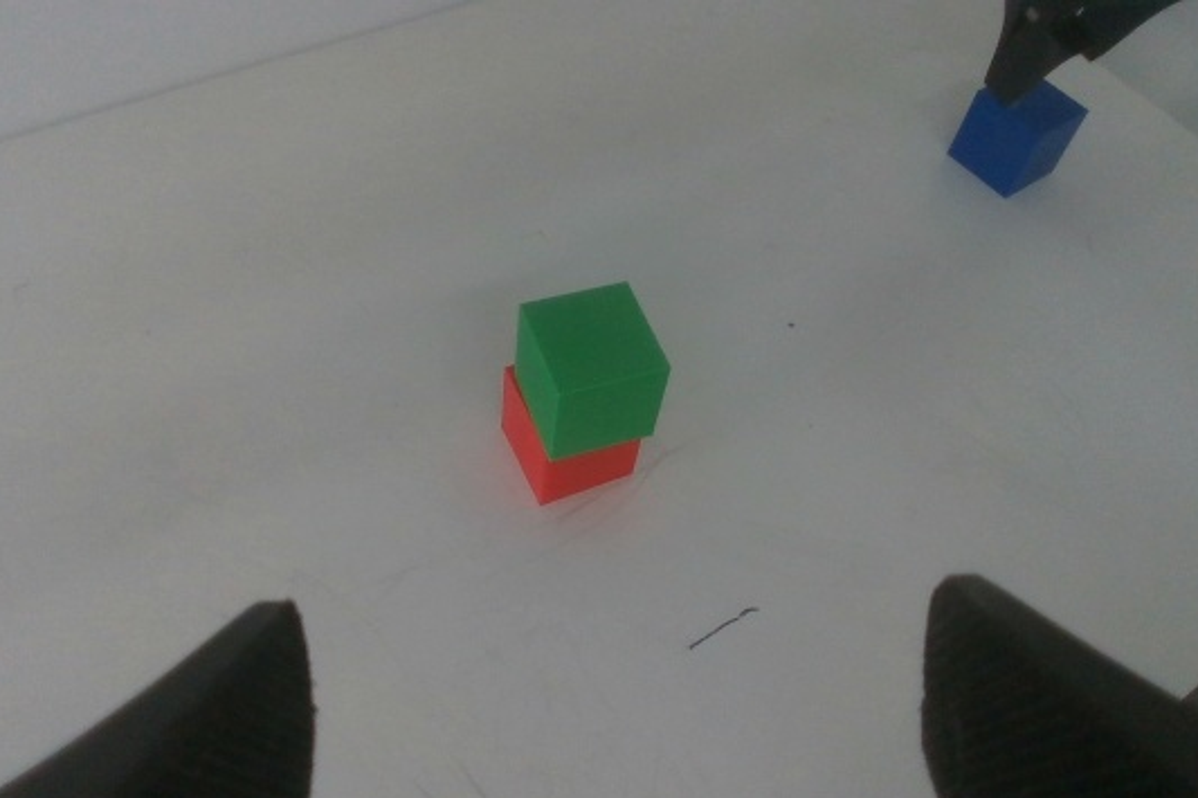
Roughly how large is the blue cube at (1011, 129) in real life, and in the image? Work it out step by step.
Actual span: about 6.5 cm
Edges: (973, 103), (1056, 161)
Span in the image = sqrt((1056 - 973)^2 + (161 - 103)^2) = 101 px
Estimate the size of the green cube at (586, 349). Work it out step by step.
Actual span: about 6.9 cm
Edges: (571, 293), (612, 443)
Span in the image = sqrt((612 - 571)^2 + (443 - 293)^2) = 156 px
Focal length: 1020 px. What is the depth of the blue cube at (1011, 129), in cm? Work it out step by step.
Distance from the camera = focal length * actual span / span in the image = 1020 * 6.5 / 101 = 65.6 cm
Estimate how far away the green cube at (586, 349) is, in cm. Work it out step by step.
Distance from the camera = focal length * actual span / span in the image = 1020 * 6.9 / 156 = 45.1 cm
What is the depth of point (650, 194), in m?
0.658
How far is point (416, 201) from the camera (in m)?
0.633
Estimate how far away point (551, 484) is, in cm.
47.8
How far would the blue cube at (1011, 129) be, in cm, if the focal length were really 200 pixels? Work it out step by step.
Distance from the camera = focal length * actual span / span in the image = 200 * 6.5 / 101 = 12.9 cm
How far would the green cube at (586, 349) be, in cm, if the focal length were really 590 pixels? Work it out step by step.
Distance from the camera = focal length * actual span / span in the image = 590 * 6.9 / 156 = 26.1 cm
